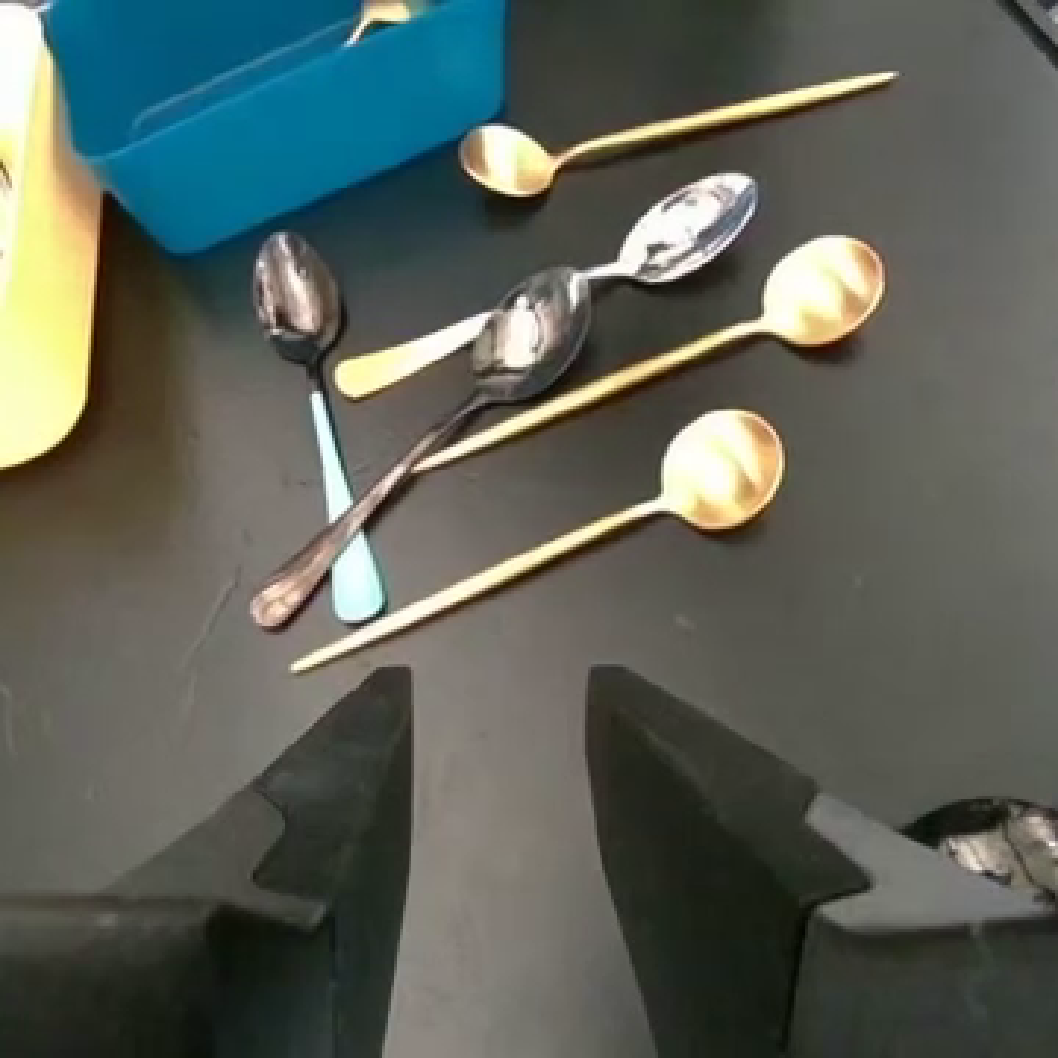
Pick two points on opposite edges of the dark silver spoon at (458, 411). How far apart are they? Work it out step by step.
True size ≈ 16.8 cm
Endpoints: (253, 617), (585, 285)
Apparent size = √((585 - 253)² + (617 - 285)²) = 470 px
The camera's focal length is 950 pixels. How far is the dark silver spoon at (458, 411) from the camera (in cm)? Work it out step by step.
Depth = focal length · true size / apparent size = 950 · 16.8 / 470 = 34.0 cm
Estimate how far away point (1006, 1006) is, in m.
0.042
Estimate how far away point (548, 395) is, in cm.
35.0
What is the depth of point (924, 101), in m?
0.369
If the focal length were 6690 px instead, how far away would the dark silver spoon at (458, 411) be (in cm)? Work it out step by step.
Depth = focal length · true size / apparent size = 6690 · 16.8 / 470 = 239.1 cm
